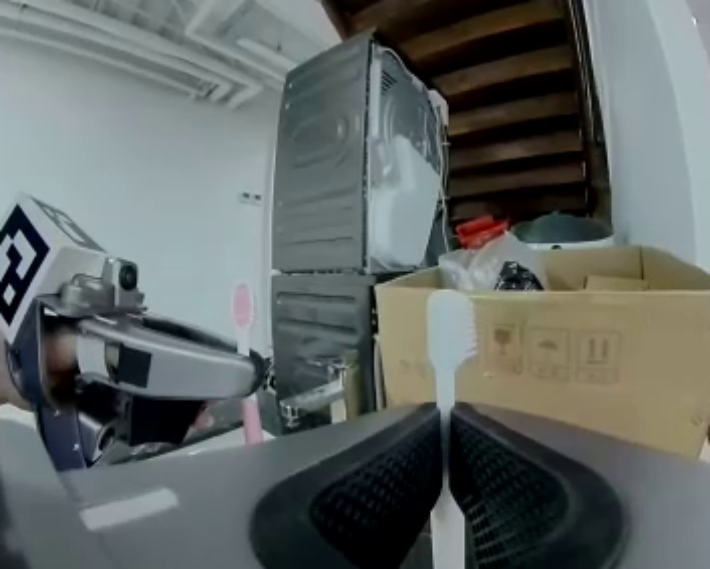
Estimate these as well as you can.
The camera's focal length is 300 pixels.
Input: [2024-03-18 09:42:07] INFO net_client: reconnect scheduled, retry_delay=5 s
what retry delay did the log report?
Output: 5 s
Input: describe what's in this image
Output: A gripper holds a white toothbrush upright in a room with a second gripper holding a pink one, a cardboard box, stacked dark appliances and wooden stairs behind.
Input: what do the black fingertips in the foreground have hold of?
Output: a white toothbrush
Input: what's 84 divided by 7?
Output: 84 divided by 7 is 12.
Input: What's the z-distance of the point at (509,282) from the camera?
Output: Roughly 565mm.
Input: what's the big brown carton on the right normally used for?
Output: It's normally used for packing, storing or shipping goods.
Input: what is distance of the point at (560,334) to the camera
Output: Roughly 307mm.
